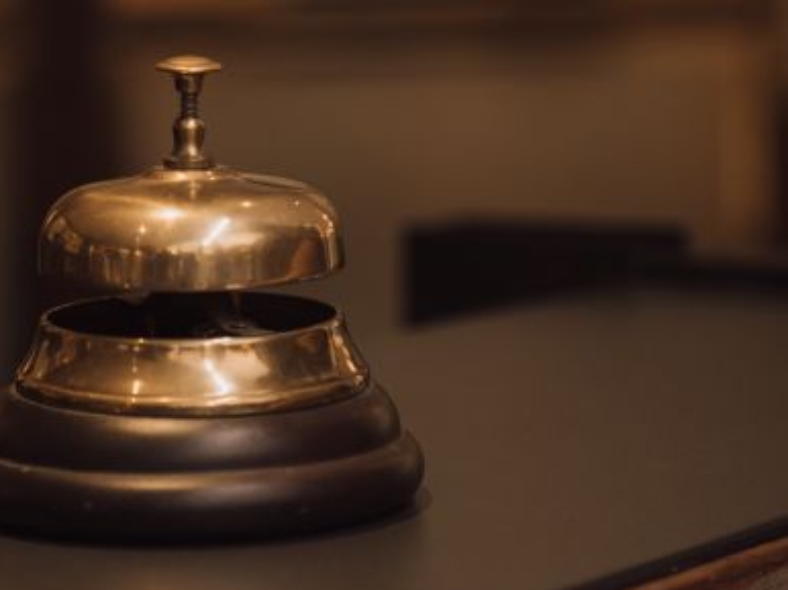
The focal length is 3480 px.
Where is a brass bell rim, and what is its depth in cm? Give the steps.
Pixel: (197, 366)
Edges: (17, 374), (364, 362)
Span in the image = √((364 - 17)² + (374 - 362)²) = 347 px
Actual span ≈ 7.5 cm
Distance from the camera = focal length · actual span / span in the image = 3480 · 7.5 / 347 = 75.2 cm
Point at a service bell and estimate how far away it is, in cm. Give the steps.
Pixel: (190, 366)
Edges: (141, 537), (219, 68)
Span in the image = √((219 - 141)² + (537 - 68)²) = 475 px
Actual span ≈ 10.3 cm
Distance from the camera = focal length · actual span / span in the image = 3480 · 10.3 / 475 = 75.5 cm
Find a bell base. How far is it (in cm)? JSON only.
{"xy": [190, 484], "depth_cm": 73.9}
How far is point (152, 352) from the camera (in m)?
0.753
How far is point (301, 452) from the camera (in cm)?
75.2
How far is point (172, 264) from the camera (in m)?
0.748
